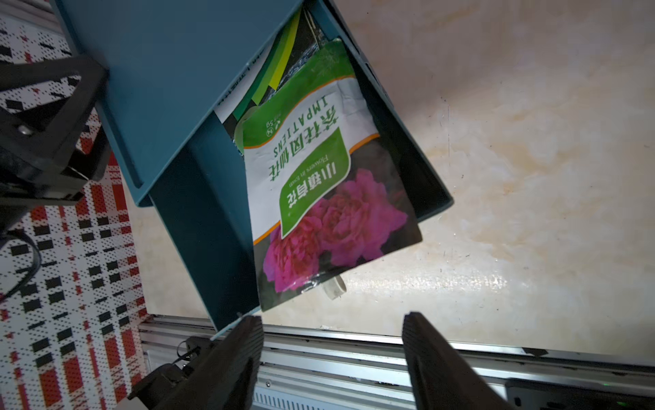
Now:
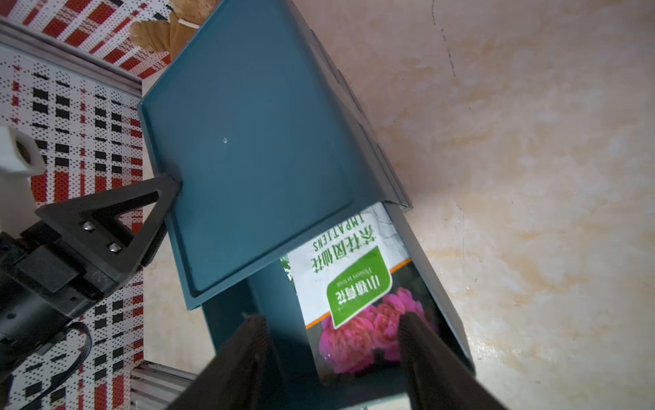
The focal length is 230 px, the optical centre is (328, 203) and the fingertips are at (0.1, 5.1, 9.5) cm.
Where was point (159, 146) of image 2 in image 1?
[78, 30]
